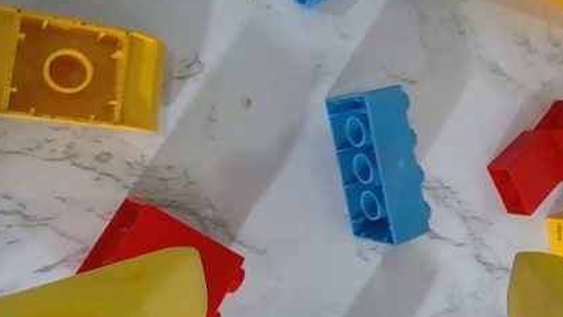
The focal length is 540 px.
**If you crop this photo from the top edge downward, is the long blue lego at (377, 164) the last of the two to be cut away, compared with the red lego at (170, 230)?**
No

**Held up as a printed transparency and seen from its reverse side, which side of the long blue lego at (377, 164) would the red lego at (170, 230) be on, left or right?**
Right

**If the arm must stay on the far side of the long blue lego at (377, 164) from the red lego at (170, 230), which side of the long blue lego at (377, 164) should it be on, left or right?**
Right

